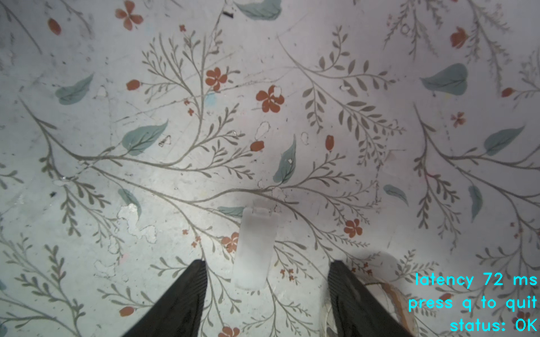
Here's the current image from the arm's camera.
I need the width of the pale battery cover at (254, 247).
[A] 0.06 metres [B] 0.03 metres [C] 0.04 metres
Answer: [B] 0.03 metres
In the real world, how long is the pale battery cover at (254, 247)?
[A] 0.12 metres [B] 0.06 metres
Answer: [B] 0.06 metres
